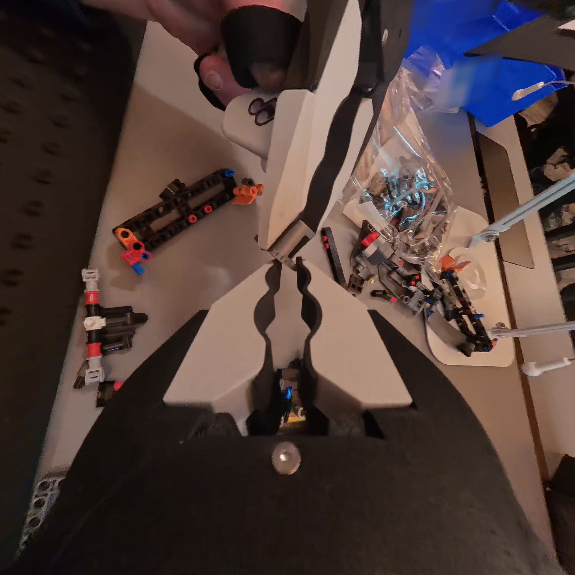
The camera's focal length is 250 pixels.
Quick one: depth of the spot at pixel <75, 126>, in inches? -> About 6.7 in.
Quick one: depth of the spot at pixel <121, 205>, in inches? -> About 7.4 in.
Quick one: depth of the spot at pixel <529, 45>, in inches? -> About 11.2 in.
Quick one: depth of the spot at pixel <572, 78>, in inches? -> About 59.7 in.
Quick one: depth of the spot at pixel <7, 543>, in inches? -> About 5.0 in.
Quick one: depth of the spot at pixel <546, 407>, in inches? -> About 13.9 in.
